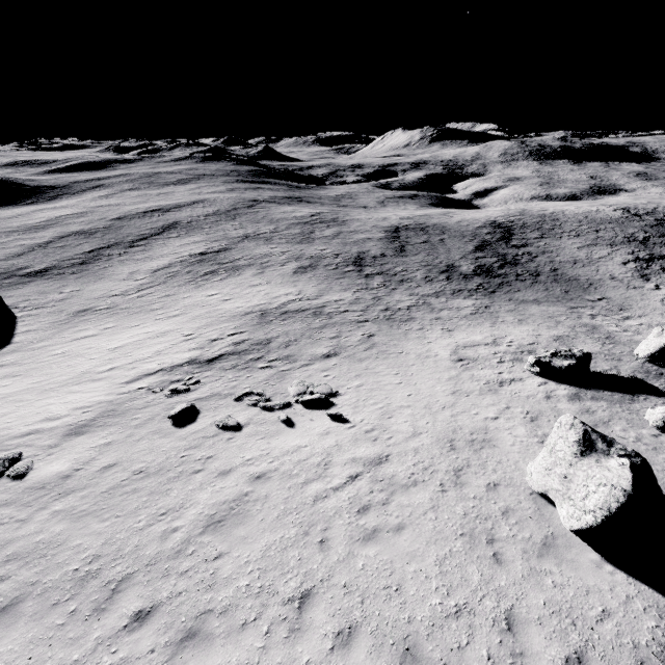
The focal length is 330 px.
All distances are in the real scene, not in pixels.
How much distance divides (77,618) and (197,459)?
4.95 meters

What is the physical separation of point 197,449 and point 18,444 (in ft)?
23.4

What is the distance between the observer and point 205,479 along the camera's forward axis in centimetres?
1048

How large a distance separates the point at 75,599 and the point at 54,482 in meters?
4.90

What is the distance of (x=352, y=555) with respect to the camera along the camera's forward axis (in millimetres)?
7895

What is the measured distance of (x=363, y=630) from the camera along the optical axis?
643 cm

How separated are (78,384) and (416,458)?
59.2 feet

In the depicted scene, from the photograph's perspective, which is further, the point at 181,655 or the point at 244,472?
the point at 244,472

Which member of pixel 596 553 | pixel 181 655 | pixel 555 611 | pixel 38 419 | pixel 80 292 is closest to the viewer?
pixel 181 655

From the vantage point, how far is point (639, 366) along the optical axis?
2027cm

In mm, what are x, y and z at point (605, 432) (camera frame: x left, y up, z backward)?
(-10536, -3873, -12844)

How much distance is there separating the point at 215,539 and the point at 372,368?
1240cm

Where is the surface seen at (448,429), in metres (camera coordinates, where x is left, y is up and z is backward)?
(-4.50, -3.77, -12.91)

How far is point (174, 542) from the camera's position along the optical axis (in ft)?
27.3

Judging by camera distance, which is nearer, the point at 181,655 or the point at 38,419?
the point at 181,655

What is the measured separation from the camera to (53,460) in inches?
459

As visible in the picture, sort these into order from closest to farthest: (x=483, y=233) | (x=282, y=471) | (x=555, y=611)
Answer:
(x=555, y=611)
(x=282, y=471)
(x=483, y=233)

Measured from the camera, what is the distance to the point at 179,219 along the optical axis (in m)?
68.9

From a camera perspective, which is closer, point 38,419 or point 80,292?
point 38,419

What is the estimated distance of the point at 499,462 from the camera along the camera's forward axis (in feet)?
35.9

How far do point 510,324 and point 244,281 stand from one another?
27.9m

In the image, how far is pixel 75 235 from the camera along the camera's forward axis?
63.4 m

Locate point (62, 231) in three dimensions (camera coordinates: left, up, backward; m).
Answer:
(53.93, 20.26, -66.50)
